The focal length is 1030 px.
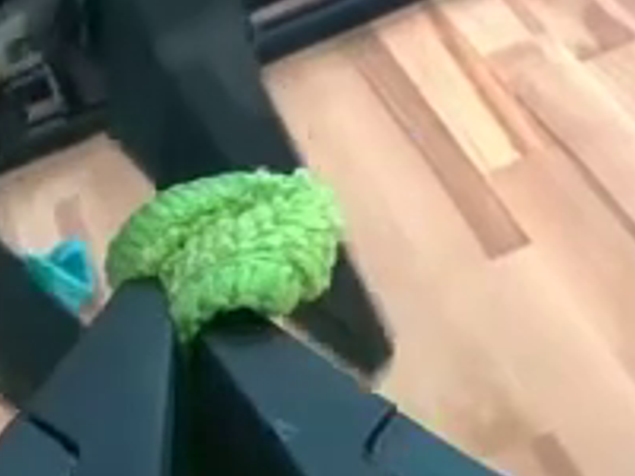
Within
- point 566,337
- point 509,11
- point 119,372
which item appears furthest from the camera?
point 509,11

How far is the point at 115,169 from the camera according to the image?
0.650 meters

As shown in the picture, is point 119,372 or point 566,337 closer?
point 119,372

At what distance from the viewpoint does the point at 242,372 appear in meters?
0.085

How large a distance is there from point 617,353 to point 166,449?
483mm

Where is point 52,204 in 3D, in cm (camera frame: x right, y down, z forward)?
(-16.8, -2.1, 64.1)

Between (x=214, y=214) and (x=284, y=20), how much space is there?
1.962 feet

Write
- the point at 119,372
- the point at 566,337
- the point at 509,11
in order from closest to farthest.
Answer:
the point at 119,372
the point at 566,337
the point at 509,11

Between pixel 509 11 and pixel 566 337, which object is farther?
pixel 509 11

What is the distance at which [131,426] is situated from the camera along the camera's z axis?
0.237 ft

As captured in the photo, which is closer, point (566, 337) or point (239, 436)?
point (239, 436)

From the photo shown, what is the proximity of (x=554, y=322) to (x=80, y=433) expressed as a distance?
1.611 feet

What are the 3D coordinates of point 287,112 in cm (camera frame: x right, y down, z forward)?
(-2.1, -7.9, 65.4)

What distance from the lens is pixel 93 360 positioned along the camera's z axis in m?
0.083

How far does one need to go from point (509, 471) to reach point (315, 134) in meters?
0.232

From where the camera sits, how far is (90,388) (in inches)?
3.07

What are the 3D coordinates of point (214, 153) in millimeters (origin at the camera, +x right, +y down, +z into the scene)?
(-16, -13, 159)

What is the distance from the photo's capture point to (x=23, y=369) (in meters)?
0.145

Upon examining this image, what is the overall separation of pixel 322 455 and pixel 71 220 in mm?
579

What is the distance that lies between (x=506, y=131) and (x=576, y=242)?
0.083 m

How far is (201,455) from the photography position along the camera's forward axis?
9.4cm

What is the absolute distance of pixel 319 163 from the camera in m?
0.628

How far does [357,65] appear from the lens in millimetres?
670
